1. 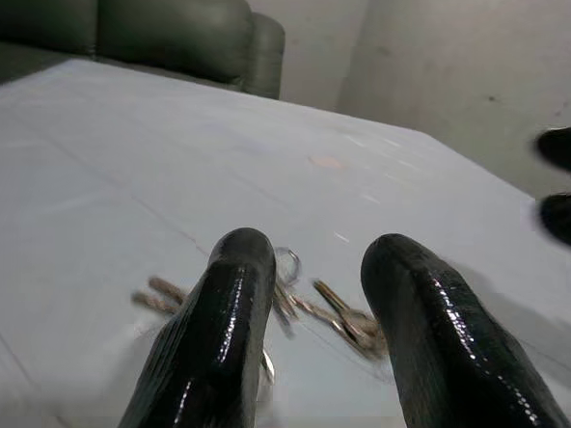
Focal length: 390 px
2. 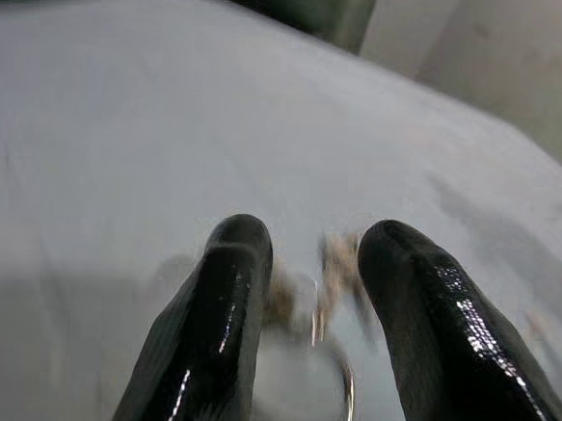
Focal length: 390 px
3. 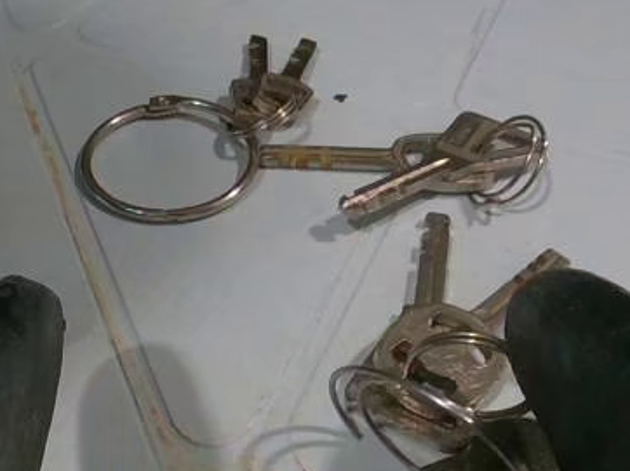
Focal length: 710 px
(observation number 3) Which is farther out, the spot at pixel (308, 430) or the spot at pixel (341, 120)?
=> That's the spot at pixel (341, 120).
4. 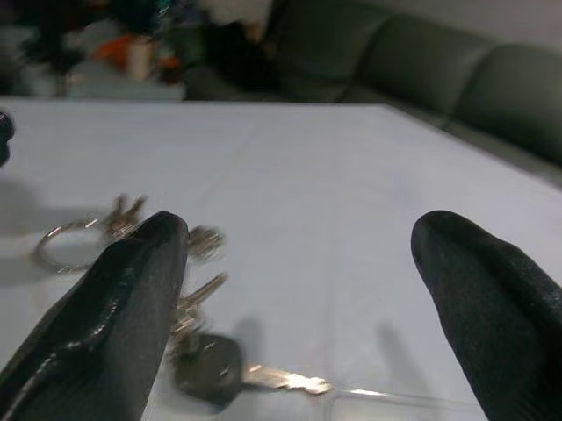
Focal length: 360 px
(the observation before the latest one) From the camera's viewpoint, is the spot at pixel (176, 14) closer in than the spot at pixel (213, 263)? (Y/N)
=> N.
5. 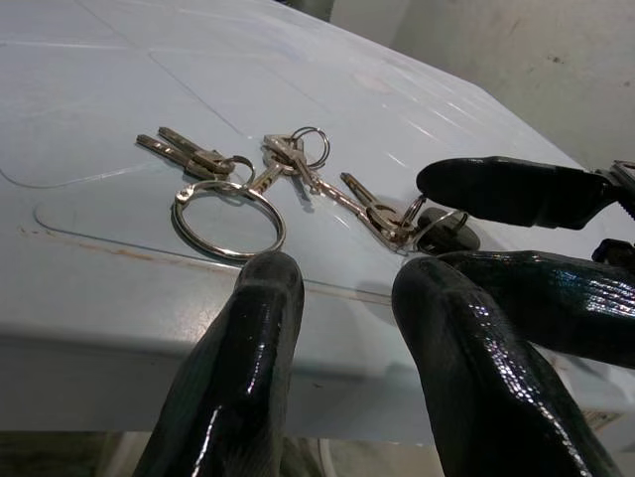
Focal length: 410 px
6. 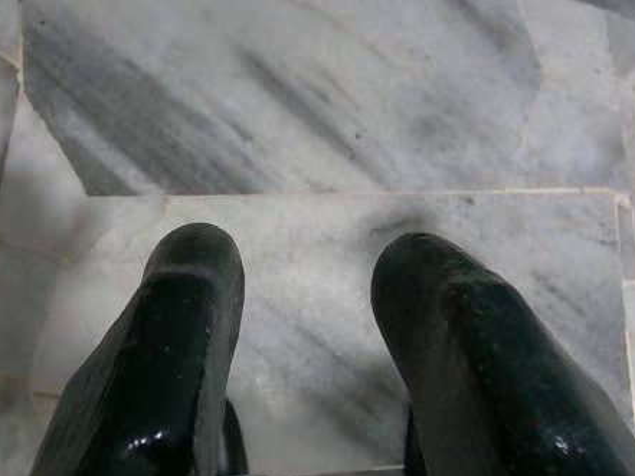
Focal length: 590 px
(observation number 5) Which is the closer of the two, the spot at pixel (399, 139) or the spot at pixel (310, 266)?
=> That's the spot at pixel (310, 266).
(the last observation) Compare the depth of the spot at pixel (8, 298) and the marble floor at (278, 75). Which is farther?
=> The marble floor at (278, 75) lies farther out.
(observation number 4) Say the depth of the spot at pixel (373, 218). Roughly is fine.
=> About 13 in.
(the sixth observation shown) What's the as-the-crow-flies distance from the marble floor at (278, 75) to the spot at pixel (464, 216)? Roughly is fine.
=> roughly 11 in
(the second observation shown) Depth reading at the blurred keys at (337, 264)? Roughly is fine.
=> I'd say 7 in.
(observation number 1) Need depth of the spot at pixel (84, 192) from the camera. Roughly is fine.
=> Somewhere near 11 in.
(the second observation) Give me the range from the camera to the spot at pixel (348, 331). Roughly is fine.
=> It's roughly 6 in from the lens.
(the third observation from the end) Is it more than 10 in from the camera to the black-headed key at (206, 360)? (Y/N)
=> N.
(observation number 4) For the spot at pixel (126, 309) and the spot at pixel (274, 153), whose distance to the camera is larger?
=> The spot at pixel (274, 153).
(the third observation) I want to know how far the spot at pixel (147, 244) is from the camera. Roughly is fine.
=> 6 in.
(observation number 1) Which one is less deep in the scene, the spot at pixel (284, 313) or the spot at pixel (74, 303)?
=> The spot at pixel (74, 303) is closer.
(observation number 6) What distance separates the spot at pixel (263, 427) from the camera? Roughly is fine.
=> Its depth is about 25 in.
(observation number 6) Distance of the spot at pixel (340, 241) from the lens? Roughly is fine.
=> 27 in or so.
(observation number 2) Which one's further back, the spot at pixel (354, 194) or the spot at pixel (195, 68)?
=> The spot at pixel (195, 68), by depth.
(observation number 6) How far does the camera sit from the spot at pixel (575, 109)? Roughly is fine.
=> That's 32 in.
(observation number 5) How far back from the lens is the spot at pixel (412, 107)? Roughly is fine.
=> About 17 in from the camera.
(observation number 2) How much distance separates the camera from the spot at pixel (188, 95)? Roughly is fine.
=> Somewhere near 11 in.
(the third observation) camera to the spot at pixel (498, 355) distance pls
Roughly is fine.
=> Estimated at 5 in.
